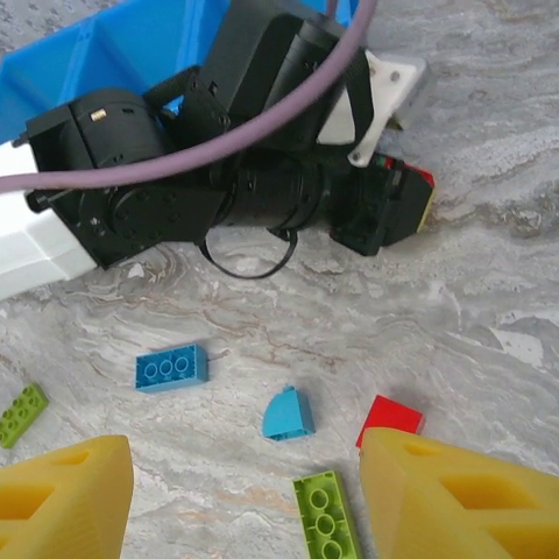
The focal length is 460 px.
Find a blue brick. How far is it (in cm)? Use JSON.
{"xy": [181, 367], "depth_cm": 40.4}
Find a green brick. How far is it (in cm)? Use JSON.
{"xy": [30, 402], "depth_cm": 46.9}
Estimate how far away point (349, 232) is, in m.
0.32
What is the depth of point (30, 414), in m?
0.47
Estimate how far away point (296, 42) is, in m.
0.20
